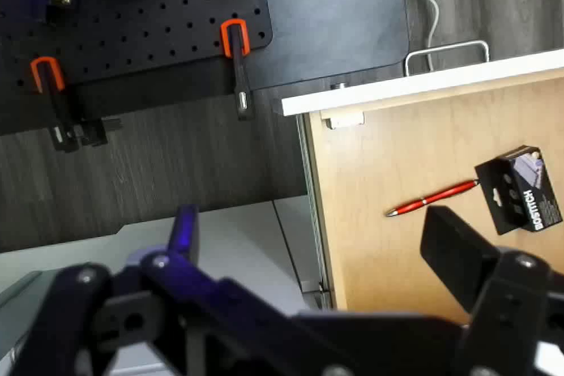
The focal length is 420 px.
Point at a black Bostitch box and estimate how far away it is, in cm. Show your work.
Location: (523, 192)
Opposite edges: (504, 154), (534, 232)
Apparent span = sqrt((534 - 504)**2 + (232 - 154)**2) = 84 px
Physical span ~ 11.2 cm
Distance from the camera = focal length * physical span / apparent span = 420 * 11.2 / 84 = 56.0 cm
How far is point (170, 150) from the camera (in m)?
1.275
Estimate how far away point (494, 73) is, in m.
0.459
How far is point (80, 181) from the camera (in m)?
1.310
